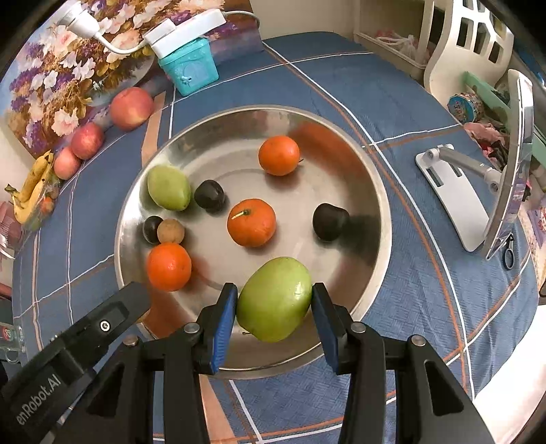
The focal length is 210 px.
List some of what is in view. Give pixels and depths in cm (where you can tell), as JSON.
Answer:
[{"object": "green mango", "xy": [275, 299], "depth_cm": 10.0}, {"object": "teal box", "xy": [189, 67], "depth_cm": 21.7}, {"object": "steel bowl", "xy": [375, 191], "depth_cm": 13.0}, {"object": "tablet stand", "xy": [457, 191]}]

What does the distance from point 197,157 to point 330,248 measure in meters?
0.156

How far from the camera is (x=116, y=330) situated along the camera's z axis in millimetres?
68

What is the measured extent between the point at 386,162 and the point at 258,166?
12.0cm

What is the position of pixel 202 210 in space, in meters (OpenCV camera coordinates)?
(-0.063, -0.023, 0.183)

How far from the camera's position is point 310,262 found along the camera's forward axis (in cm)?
15.4

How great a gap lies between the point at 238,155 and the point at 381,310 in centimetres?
18.6

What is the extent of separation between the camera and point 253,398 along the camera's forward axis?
0.125 meters

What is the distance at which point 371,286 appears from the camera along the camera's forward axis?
0.111m

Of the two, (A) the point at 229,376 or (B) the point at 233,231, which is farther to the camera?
(B) the point at 233,231

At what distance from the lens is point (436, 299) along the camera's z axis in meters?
0.125

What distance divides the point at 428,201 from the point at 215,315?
19.1 cm

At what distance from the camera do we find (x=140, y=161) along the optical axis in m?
0.214

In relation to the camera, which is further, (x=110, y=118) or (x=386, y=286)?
(x=110, y=118)

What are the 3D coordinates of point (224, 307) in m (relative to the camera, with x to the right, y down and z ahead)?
(-0.021, 0.033, 0.090)

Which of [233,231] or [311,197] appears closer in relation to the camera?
[233,231]

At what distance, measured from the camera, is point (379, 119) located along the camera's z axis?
0.184m

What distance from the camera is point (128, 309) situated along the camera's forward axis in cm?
7.9
